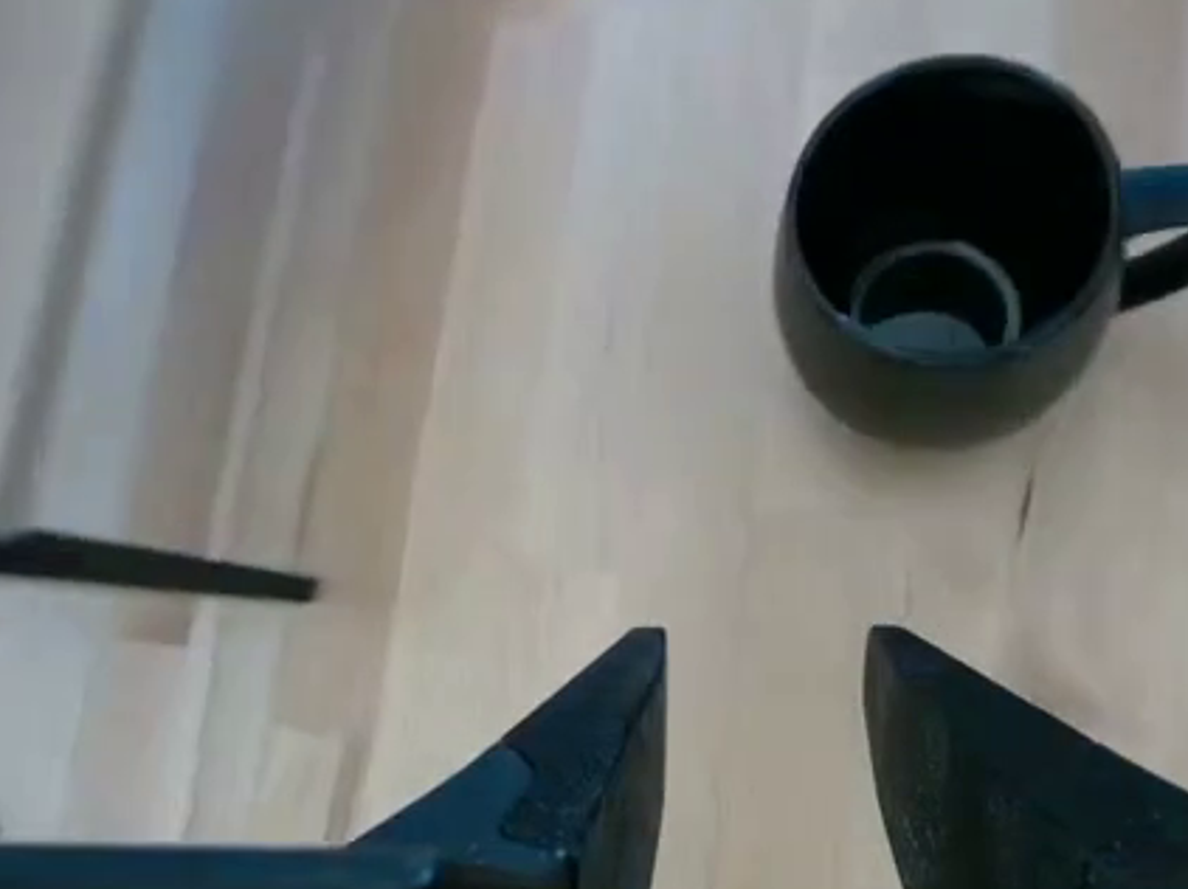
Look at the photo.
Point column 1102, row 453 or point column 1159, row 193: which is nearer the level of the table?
point column 1102, row 453

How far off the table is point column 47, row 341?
14.2 cm

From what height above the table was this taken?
34.1 cm

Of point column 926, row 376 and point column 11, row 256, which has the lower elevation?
point column 926, row 376

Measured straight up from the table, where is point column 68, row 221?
14.5 cm

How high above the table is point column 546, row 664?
0.0 cm

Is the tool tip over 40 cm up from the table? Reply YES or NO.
NO

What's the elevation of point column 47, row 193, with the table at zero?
14.6 cm

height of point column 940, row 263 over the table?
2.7 cm

